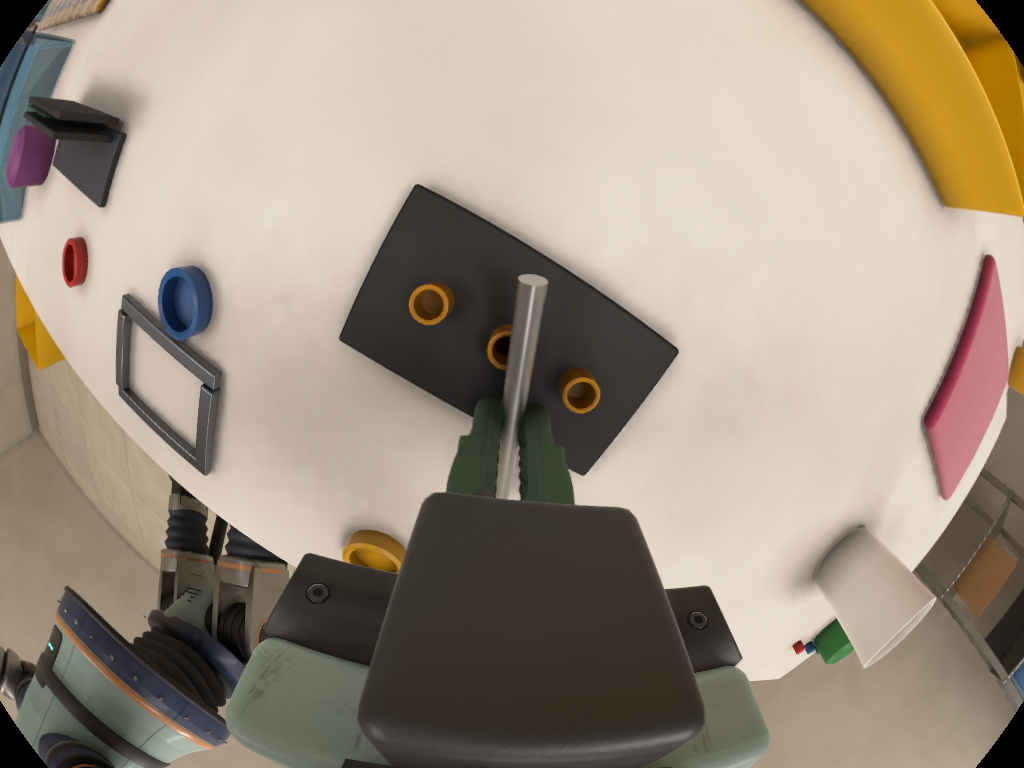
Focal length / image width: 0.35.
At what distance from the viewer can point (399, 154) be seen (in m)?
0.135

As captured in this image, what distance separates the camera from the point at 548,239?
0.490ft

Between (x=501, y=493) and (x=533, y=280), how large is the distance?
0.113 m

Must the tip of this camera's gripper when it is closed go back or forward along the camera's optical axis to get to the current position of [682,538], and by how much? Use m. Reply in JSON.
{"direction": "forward", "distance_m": 0.042}

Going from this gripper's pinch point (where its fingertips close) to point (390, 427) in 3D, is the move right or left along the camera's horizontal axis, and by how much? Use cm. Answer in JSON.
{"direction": "left", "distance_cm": 6.3}

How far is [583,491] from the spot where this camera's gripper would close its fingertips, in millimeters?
66

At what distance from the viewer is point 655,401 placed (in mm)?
175

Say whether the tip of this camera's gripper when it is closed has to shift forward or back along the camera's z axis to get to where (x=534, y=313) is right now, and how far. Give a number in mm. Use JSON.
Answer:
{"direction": "back", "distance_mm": 50}

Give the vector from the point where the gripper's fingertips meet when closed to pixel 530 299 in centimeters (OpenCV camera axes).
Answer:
(0.6, -4.3, -5.3)

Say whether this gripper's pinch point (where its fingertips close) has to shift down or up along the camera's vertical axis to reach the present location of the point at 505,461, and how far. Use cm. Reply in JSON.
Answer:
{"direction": "down", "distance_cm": 2.0}

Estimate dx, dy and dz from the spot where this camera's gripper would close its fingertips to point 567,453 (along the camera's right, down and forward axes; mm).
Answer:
(28, 19, 7)

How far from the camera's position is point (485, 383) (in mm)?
162

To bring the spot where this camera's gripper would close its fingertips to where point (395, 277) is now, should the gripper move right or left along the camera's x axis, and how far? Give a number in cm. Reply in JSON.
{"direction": "left", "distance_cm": 5.0}

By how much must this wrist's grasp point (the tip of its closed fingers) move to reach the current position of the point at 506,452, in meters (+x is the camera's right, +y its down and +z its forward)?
(-0.002, 0.015, -0.007)

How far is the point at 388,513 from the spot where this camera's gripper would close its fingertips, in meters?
0.104

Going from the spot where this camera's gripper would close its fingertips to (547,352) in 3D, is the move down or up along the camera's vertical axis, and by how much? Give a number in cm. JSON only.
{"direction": "up", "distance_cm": 2.9}

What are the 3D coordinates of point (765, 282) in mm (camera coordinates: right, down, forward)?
(132, -53, 152)

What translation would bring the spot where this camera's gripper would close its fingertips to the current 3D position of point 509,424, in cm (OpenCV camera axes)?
(-0.1, 0.1, -1.8)
